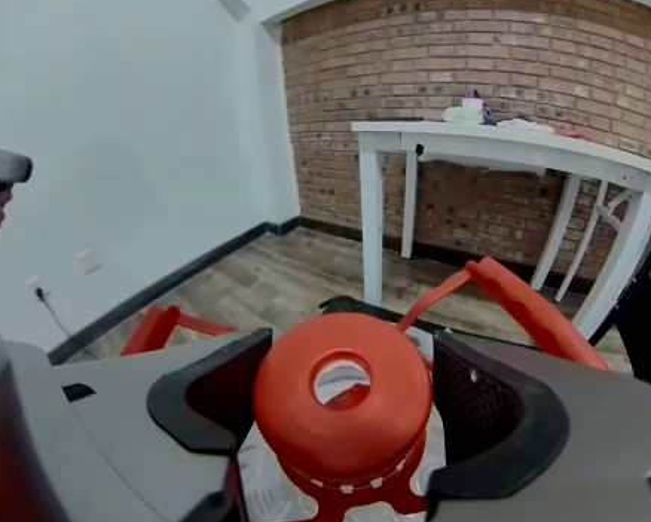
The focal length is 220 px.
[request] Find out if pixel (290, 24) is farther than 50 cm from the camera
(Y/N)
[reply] Y
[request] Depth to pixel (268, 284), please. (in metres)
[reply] around 1.200 m
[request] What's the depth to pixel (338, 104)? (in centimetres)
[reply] around 104.6 cm
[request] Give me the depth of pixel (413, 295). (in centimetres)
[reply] around 102.2 cm
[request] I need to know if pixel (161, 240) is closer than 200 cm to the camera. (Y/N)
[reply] Y
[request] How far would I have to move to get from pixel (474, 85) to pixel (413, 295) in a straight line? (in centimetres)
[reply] around 98.8 cm
